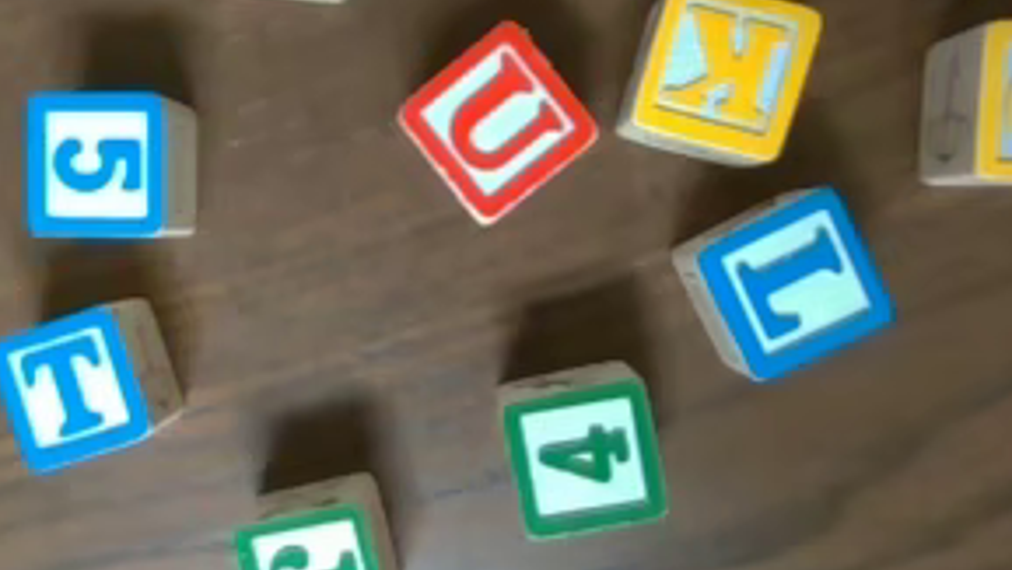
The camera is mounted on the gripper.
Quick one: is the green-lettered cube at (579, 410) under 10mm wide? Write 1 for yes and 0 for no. 0
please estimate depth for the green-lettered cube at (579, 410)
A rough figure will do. approximately 235mm
